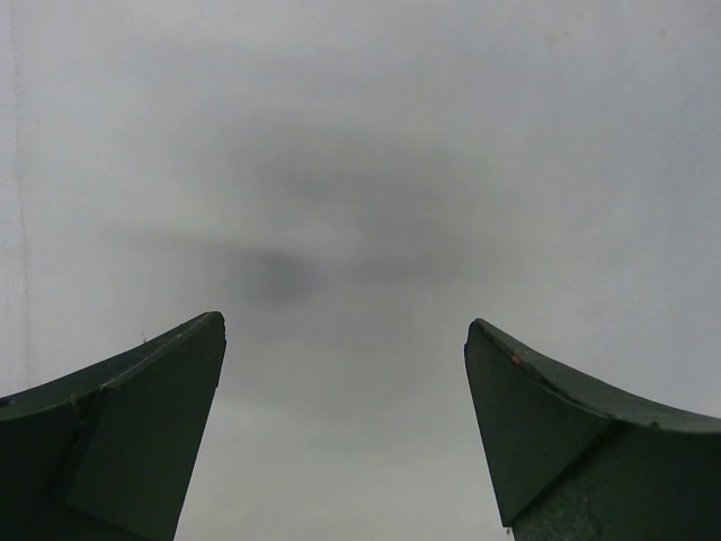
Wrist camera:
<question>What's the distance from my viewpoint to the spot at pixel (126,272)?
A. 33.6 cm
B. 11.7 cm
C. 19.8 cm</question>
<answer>C. 19.8 cm</answer>
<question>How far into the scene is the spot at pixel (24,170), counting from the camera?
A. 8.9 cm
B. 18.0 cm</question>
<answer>B. 18.0 cm</answer>
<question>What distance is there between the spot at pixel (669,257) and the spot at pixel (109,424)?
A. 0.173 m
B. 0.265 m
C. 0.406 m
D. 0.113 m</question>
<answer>B. 0.265 m</answer>
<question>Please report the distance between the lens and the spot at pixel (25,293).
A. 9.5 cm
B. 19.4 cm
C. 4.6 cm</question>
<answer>B. 19.4 cm</answer>
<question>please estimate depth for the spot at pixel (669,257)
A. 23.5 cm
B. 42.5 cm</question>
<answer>A. 23.5 cm</answer>
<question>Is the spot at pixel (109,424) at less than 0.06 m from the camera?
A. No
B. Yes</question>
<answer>A. No</answer>
